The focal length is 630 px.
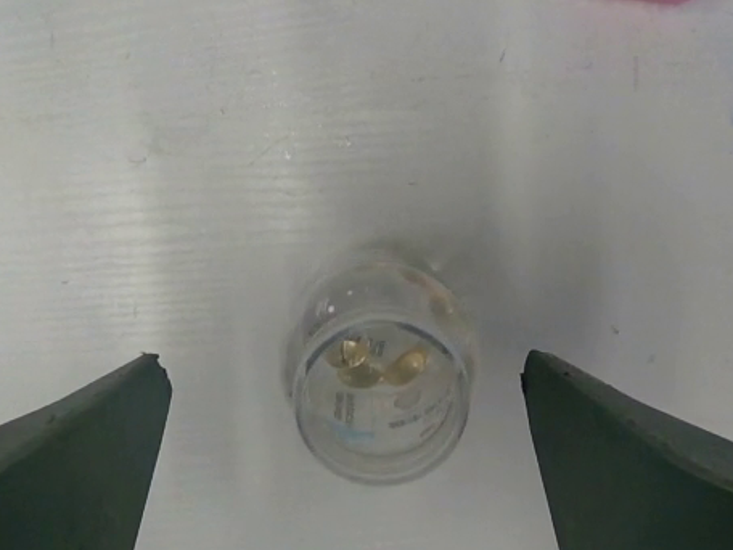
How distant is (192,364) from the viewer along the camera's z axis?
0.709 feet

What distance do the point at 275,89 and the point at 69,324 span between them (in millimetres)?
107

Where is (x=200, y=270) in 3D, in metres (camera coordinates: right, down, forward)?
(-0.057, -0.001, 0.212)

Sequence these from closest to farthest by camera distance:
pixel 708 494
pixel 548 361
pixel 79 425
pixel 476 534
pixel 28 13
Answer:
pixel 708 494 < pixel 79 425 < pixel 548 361 < pixel 28 13 < pixel 476 534

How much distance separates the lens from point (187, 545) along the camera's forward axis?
22.4 cm

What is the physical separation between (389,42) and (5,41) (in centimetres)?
12.5

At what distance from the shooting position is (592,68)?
0.677 ft

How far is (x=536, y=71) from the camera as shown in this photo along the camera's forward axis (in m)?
0.206

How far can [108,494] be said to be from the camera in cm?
11.0

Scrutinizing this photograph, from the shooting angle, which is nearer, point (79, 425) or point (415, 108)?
point (79, 425)

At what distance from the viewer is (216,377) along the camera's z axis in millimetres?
217

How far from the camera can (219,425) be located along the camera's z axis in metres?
0.219

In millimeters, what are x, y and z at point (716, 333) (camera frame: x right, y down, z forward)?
(121, 20, 217)

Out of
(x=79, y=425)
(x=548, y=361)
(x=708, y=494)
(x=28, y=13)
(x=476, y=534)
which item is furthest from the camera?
(x=476, y=534)

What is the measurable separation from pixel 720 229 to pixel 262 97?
0.159m

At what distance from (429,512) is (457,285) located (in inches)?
3.26

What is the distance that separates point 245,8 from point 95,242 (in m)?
0.092

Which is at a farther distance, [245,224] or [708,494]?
[245,224]

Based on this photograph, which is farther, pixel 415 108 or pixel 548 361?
pixel 415 108

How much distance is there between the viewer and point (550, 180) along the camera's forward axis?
0.210 m

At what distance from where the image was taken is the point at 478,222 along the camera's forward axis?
21.2cm

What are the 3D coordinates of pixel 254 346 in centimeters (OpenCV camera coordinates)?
(-3.9, 2.5, 21.6)

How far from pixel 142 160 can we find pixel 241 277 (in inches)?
2.00
